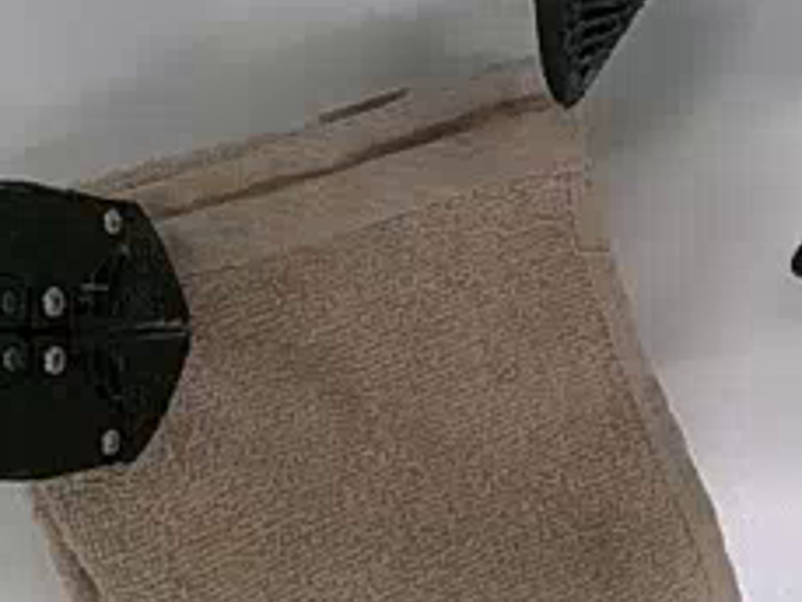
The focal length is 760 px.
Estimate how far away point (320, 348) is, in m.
0.207
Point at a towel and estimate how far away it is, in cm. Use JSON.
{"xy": [397, 558], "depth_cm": 21.1}
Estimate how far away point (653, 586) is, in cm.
22.1
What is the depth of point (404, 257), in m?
0.210
